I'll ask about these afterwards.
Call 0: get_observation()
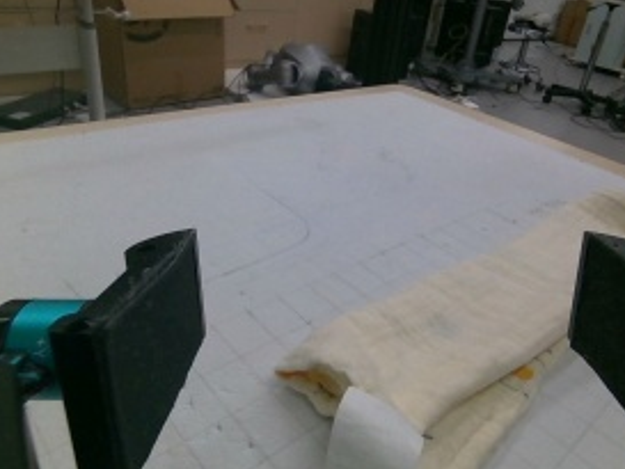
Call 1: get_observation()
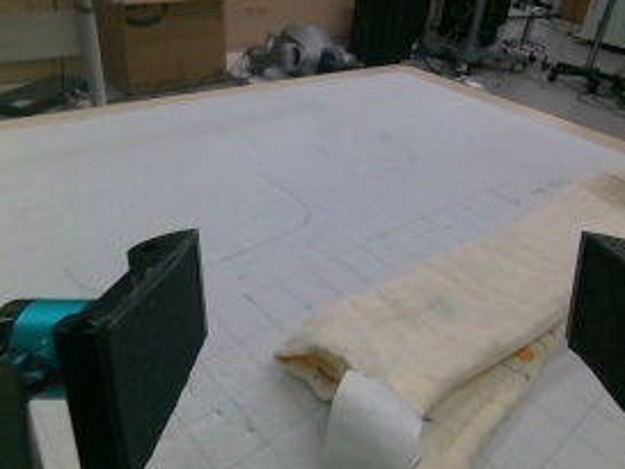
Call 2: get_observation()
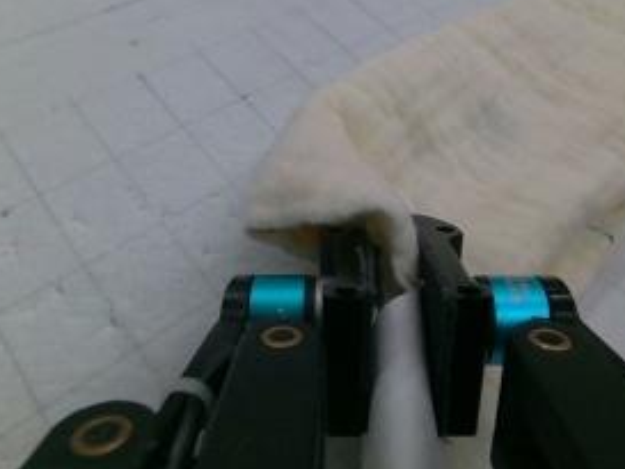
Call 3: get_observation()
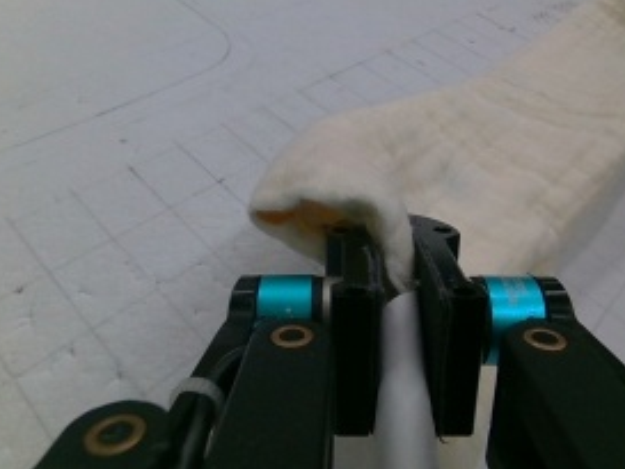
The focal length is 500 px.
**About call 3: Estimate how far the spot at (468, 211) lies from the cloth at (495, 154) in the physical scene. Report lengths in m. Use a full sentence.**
In the real scene, the cloth at (495, 154) and the spot at (468, 211) are separated by 0.034m, point to point.

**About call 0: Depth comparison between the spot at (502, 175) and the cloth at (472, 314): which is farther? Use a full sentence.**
Of the spot at (502, 175) and the cloth at (472, 314), the one farther from the camera is the spot at (502, 175).

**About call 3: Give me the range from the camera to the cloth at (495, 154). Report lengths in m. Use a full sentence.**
The camera's distance to the cloth at (495, 154) comes out to 0.186m.

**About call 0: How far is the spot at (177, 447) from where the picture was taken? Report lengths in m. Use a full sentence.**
The range from the camera to the spot at (177, 447) is 0.181m.

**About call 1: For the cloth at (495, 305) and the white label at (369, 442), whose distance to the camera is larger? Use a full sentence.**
From the camera's viewpoint, the farther of the cloth at (495, 305) and the white label at (369, 442) is the cloth.

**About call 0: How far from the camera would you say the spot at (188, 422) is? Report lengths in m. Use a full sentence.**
Along the camera's viewing axis, the spot at (188, 422) is 0.190m out.

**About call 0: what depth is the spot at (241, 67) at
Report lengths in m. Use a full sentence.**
In camera coordinates, the spot at (241, 67) has a depth of 2.971m.

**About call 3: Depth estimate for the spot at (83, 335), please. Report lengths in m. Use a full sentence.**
The estimated depth of the spot at (83, 335) from the camera is 0.131m.

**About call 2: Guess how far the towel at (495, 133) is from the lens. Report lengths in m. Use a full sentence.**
By my estimate, the towel at (495, 133) is 0.134m from the camera.

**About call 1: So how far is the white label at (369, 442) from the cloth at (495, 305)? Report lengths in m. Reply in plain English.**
Straight-line distance, the white label at (369, 442) to the cloth at (495, 305): 0.106m.

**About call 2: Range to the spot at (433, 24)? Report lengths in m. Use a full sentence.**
The depth of the spot at (433, 24) is 0.169m.

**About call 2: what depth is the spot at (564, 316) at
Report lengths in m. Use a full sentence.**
By my estimate, the spot at (564, 316) is 0.077m from the camera.

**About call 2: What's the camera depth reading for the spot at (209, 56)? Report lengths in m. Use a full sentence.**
The spot at (209, 56) has a depth from the camera of 0.151m.

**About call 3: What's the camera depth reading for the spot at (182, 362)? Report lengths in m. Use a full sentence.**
Measured from the camera, the spot at (182, 362) is 0.128m away.

